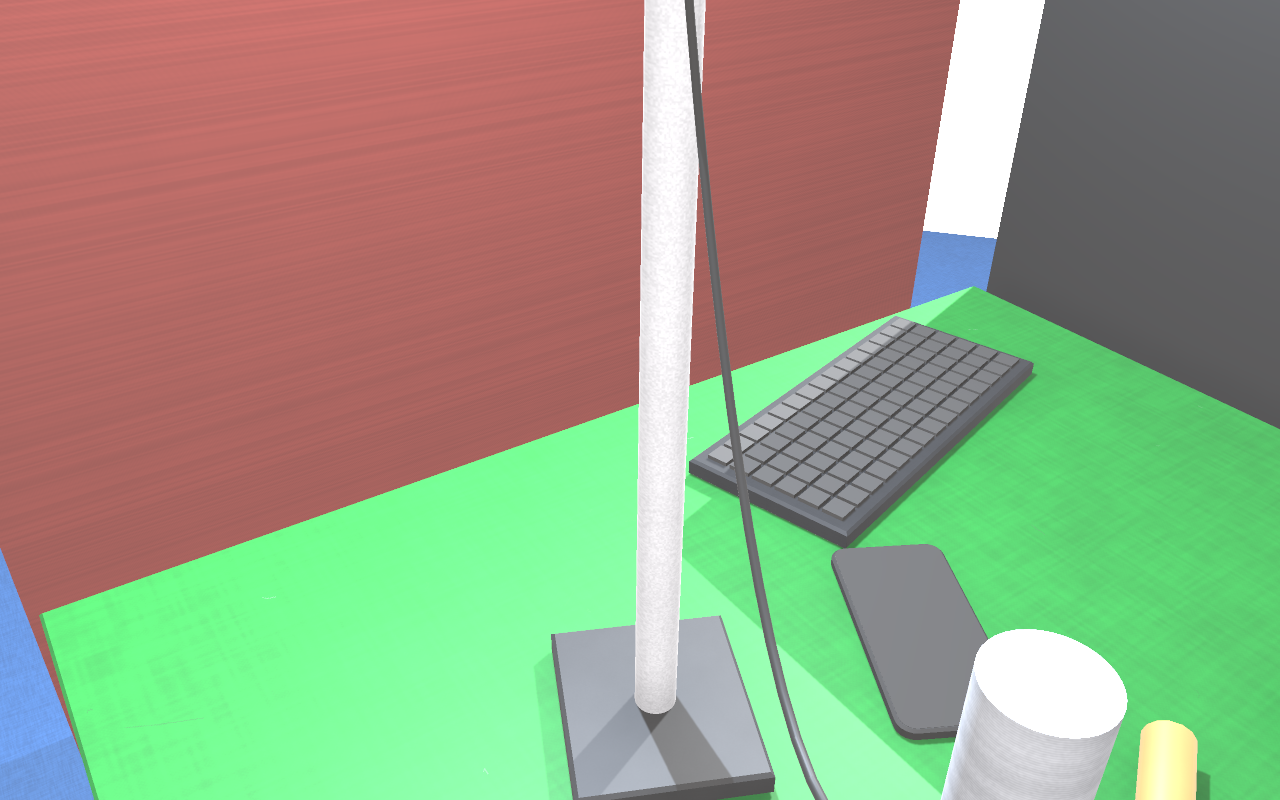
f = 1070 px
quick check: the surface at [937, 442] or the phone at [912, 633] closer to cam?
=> the phone at [912, 633]
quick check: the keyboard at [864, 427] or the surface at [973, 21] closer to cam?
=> the keyboard at [864, 427]
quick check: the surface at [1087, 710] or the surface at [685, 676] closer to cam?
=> the surface at [1087, 710]
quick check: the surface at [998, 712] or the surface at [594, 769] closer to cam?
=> the surface at [998, 712]
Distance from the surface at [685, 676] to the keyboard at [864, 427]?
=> 11.3 inches
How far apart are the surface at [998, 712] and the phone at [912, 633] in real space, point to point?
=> 19.3 inches
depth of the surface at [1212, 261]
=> 34.7 inches
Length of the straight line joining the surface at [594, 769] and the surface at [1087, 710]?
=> 16.2 inches
